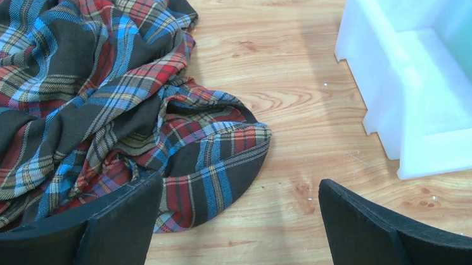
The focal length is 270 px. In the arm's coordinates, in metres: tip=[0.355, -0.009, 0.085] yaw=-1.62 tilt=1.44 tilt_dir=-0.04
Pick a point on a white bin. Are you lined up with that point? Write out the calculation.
White bin: at (420, 45)
Going straight down, the gripper lands at: (253, 223)
Offset right in the picture: about 0.173 m
Offset up in the picture: about 0.174 m
Picture right, in the arm's axes = (cos(yaw), sin(yaw)) = (cos(-1.62), sin(-1.62)) = (-0.049, -0.999)
Picture up, in the arm's axes = (-sin(yaw), cos(yaw)) = (0.999, -0.049)
Move = offset right * picture right + offset up * picture up = 0.173 * (-0.049, -0.999) + 0.174 * (0.999, -0.049) = (0.165, -0.181) m
Target = tip + move = (0.355, -0.009) + (0.165, -0.181) = (0.520, -0.190) m
Length of the move = sqrt(0.165^2 + (-0.181)^2) = 0.245 m
Lined up (within 0.02 m)? 0.245 >= 0.02, so no
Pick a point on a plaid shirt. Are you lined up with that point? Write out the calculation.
Plaid shirt: at (90, 114)
Going straight down, the gripper lands at: (253, 223)
Offset right in the picture: about -0.105 m
Offset up in the picture: about 0.054 m
Picture right, in the arm's axes = (cos(yaw), sin(yaw)) = (cos(-1.62), sin(-1.62)) = (-0.049, -0.999)
Picture up, in the arm's axes = (-sin(yaw), cos(yaw)) = (0.999, -0.049)
Move = offset right * picture right + offset up * picture up = -0.105 * (-0.049, -0.999) + 0.054 * (0.999, -0.049) = (0.059, 0.102) m
Target = tip + move = (0.355, -0.009) + (0.059, 0.102) = (0.414, 0.093) m
Length of the move = sqrt(0.059^2 + 0.102^2) = 0.118 m
Lined up (within 0.02 m)? 0.118 >= 0.02, so no
